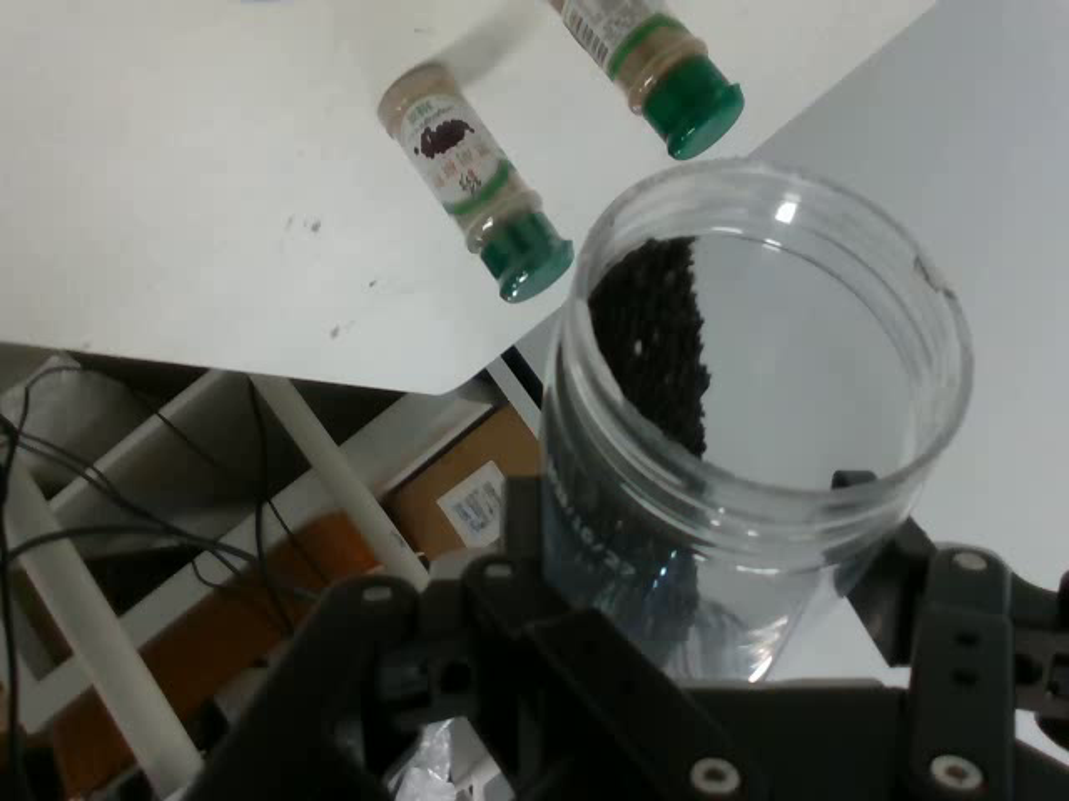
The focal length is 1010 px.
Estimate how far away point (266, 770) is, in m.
0.103
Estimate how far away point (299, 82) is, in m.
0.389
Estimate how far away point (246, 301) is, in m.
0.508
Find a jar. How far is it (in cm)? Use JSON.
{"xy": [425, 112], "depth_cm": 42.5}
